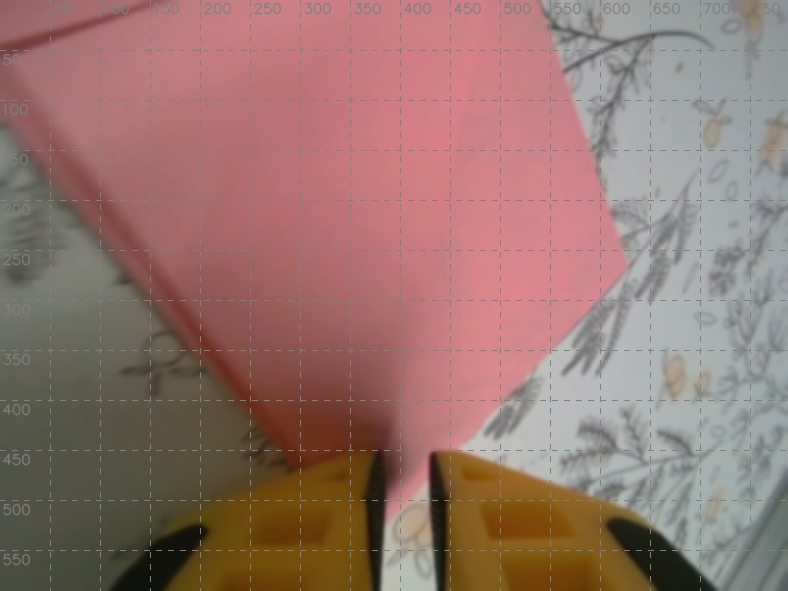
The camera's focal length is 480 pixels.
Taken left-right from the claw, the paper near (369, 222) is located 7 millimetres left.
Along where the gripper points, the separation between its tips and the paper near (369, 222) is 16 millimetres.
